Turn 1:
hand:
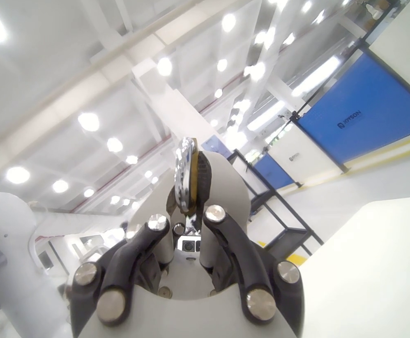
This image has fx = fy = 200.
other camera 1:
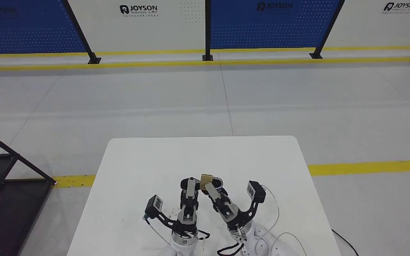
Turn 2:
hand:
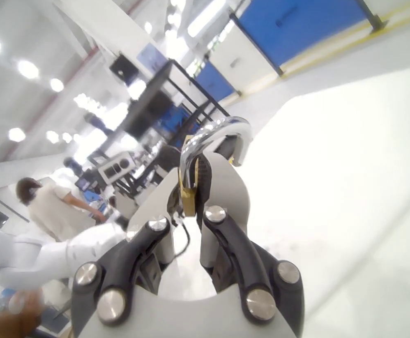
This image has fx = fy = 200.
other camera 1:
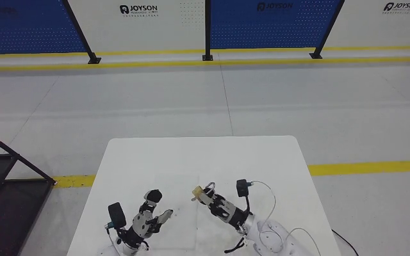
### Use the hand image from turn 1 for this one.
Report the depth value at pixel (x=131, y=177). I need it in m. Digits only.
6.07

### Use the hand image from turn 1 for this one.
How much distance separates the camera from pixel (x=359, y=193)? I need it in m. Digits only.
2.22

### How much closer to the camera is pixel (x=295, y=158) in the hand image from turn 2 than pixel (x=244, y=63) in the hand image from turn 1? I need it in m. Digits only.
5.37

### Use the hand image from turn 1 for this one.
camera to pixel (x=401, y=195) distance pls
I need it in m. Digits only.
1.61

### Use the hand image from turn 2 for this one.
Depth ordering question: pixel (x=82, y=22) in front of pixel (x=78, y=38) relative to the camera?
yes

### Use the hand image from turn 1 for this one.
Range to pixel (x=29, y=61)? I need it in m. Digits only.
3.03

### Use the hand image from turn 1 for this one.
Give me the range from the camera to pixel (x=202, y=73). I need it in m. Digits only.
5.15

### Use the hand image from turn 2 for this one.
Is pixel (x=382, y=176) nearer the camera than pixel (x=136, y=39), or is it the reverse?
pixel (x=382, y=176)

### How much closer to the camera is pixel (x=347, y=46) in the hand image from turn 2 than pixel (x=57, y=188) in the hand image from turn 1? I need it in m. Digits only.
2.69

